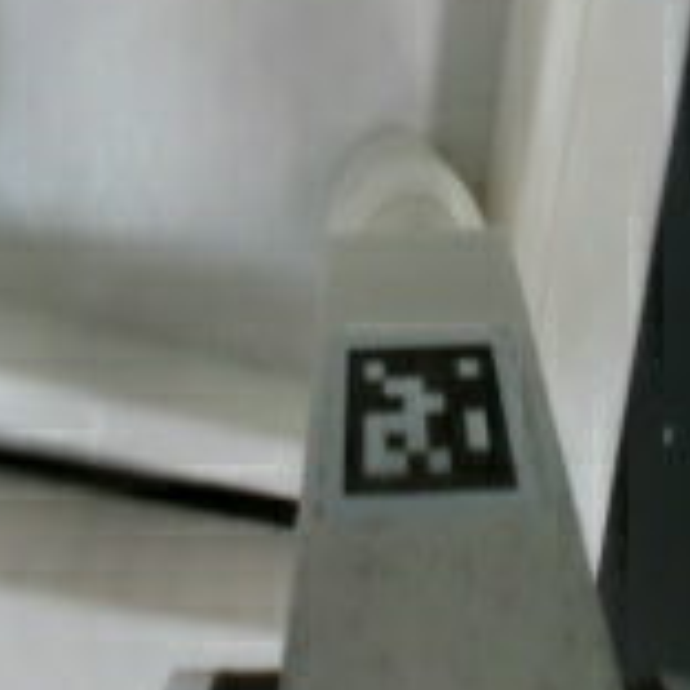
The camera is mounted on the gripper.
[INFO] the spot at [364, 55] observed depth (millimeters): 150
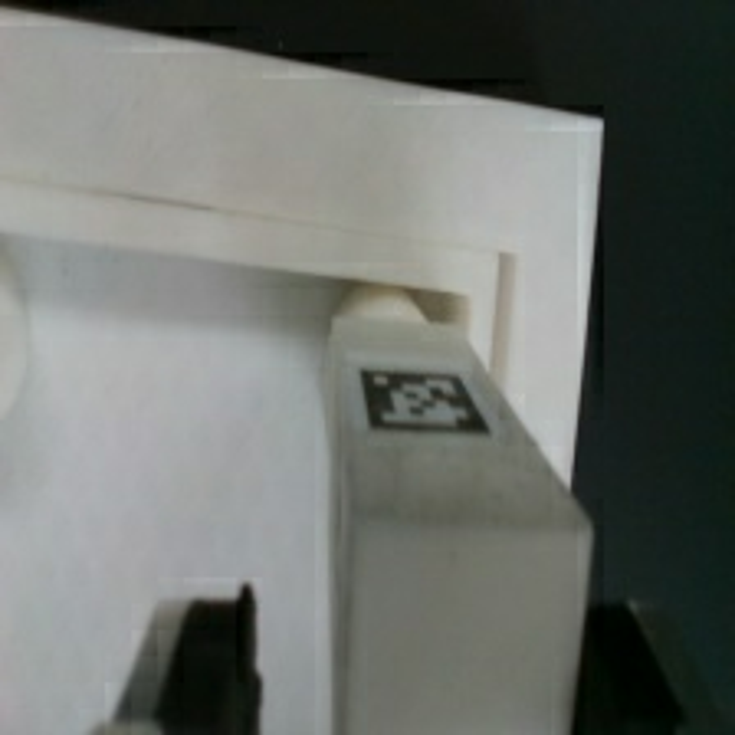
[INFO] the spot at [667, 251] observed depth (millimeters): 163
